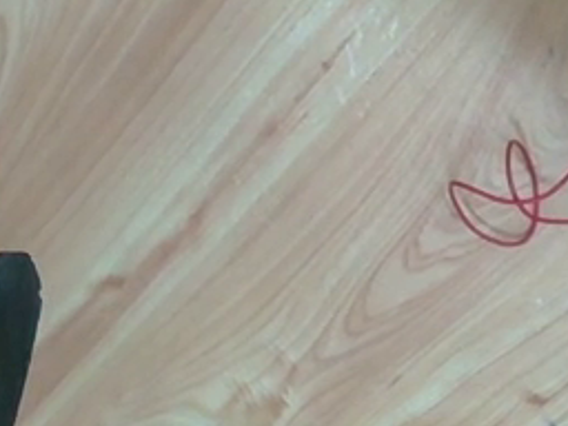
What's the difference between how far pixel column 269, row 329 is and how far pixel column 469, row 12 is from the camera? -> Roughly 2.9 in
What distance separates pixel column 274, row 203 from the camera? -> Roughly 16.5 in
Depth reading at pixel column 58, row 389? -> Roughly 19.1 in
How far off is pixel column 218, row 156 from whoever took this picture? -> Roughly 16.4 in
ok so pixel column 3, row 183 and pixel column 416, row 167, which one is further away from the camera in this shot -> Pixel column 3, row 183
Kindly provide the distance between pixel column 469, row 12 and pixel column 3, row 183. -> Roughly 9.1 in
